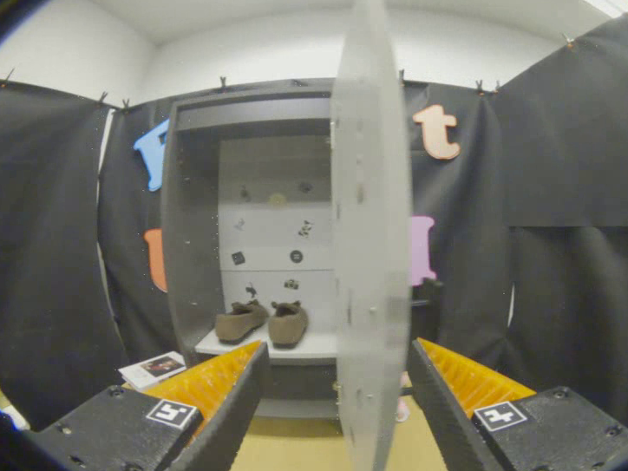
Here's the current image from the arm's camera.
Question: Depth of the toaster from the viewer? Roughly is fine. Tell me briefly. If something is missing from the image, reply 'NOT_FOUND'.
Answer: NOT_FOUND

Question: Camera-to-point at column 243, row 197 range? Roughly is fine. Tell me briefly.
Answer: Estimated at 31 inches.

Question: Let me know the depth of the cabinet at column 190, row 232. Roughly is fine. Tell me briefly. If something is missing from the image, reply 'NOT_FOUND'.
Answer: 26 inches.

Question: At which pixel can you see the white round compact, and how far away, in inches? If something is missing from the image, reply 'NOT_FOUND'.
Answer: NOT_FOUND

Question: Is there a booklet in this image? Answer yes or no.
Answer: Yes.

